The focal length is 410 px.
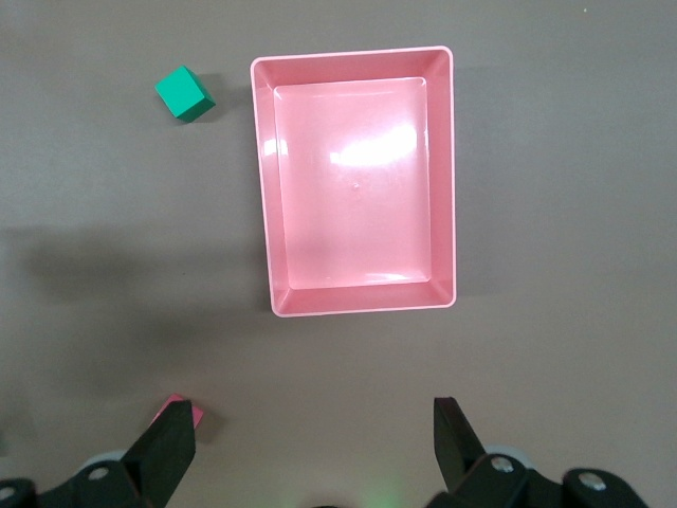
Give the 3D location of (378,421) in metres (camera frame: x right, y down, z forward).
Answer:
(0.061, 0.274, 0.674)

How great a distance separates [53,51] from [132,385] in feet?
1.686

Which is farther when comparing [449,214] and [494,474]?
[449,214]

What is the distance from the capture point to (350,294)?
1.964 ft

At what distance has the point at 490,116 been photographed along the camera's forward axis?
1.923ft

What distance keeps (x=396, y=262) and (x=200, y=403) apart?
394mm

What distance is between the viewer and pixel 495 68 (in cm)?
57.4

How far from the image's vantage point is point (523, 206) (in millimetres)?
609

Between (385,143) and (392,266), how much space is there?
0.182 metres

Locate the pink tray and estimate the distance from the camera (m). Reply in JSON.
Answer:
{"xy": [360, 179], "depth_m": 0.602}

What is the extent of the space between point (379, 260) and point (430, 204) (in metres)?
0.112

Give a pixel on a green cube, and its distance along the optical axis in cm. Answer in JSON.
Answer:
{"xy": [184, 93], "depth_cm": 53.6}

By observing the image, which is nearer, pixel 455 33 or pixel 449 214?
pixel 449 214

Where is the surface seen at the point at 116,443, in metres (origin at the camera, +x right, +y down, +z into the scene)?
(-0.378, 0.318, 0.684)

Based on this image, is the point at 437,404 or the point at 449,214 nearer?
the point at 437,404

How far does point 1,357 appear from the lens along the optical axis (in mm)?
656

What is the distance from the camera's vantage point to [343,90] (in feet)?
1.904

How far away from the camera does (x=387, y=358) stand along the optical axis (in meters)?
0.653

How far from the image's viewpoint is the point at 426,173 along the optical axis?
0.599 m
